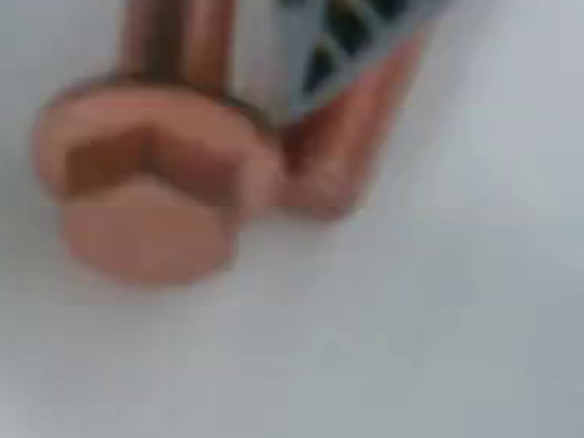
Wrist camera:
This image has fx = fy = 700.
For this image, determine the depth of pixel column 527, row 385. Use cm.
approximately 15.0 cm
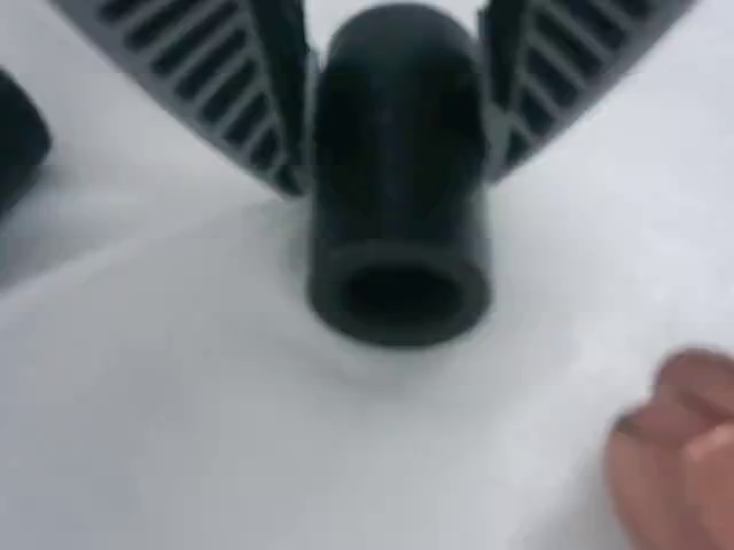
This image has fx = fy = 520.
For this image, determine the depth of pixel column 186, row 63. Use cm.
approximately 8.3 cm
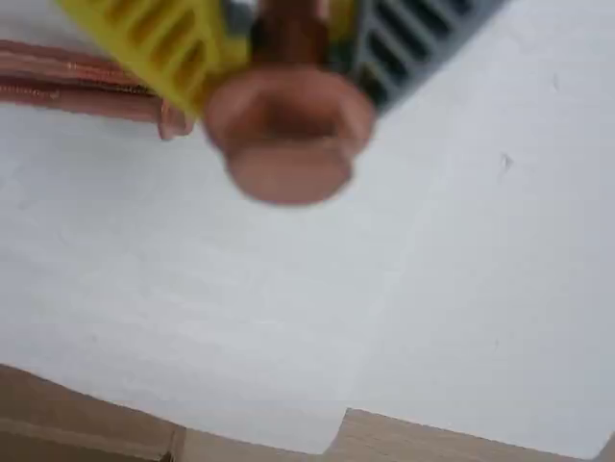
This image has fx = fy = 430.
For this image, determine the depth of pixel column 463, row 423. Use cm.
approximately 25.1 cm
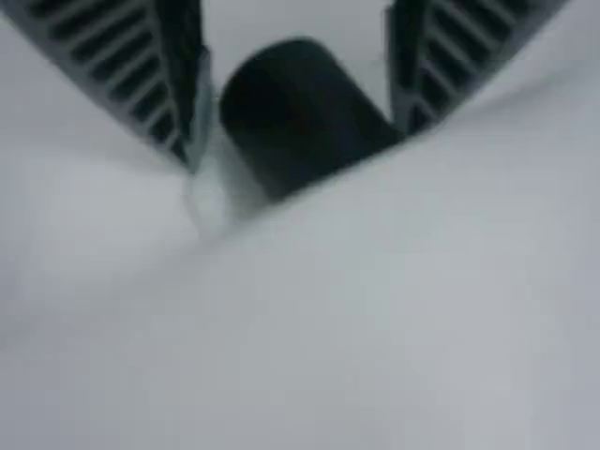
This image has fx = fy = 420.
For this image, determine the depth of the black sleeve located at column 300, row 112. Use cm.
approximately 9.9 cm
